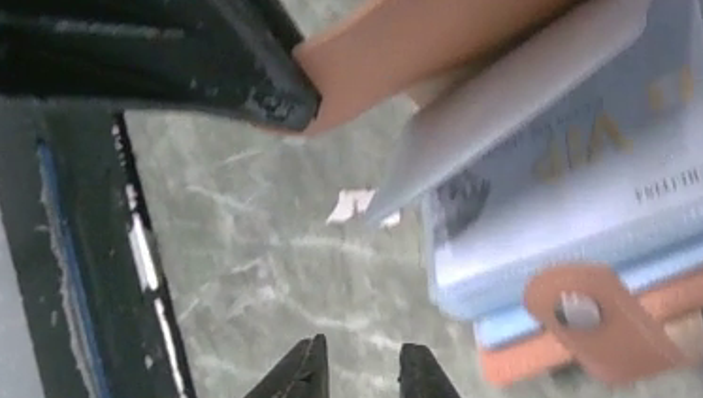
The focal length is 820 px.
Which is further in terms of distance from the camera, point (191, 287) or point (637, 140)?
point (191, 287)

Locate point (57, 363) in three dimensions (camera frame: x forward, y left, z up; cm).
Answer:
(41.8, 14.9, -8.4)

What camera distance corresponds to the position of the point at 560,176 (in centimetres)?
19.6

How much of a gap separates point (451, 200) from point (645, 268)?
0.174ft

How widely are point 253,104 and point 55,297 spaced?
25.0 cm

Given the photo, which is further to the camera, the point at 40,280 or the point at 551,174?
the point at 40,280

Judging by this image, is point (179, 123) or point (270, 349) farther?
point (179, 123)

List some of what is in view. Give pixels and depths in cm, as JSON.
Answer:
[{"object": "pale credit card", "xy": [607, 166], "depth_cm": 18.9}]

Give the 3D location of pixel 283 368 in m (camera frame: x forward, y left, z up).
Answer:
(0.124, 0.010, -0.026)

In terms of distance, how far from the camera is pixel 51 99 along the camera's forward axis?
0.193 meters

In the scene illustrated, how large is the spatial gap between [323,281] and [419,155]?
0.105 m

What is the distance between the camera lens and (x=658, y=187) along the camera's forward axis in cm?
17.9

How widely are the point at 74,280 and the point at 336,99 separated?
0.781 ft

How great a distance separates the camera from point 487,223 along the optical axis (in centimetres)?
20.6

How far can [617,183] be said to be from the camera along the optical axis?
7.34 inches

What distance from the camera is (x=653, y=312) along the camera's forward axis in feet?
0.614

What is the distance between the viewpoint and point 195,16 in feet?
0.612

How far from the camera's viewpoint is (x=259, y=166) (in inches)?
12.40
